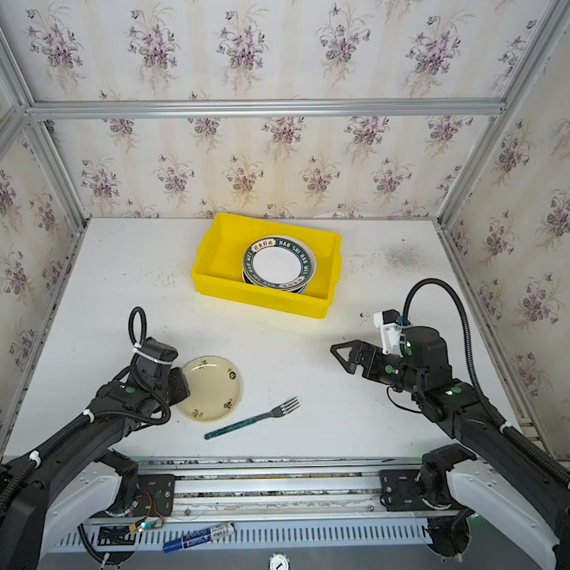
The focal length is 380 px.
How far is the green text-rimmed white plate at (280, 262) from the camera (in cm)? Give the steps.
Edge pixels: (244, 255), (316, 269)
Actual span ≈ 19.6 cm
Apparent span = √((316 - 244)² + (269 - 255)²) = 73 px
Distance = focal length × actual span / apparent span = 380 × 19.6 / 73 = 102.0 cm
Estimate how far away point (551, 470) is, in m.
0.473
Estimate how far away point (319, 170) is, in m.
1.178
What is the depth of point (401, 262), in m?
1.139
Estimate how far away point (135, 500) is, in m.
0.723
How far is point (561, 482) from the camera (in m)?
0.458
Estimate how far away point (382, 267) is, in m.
1.129
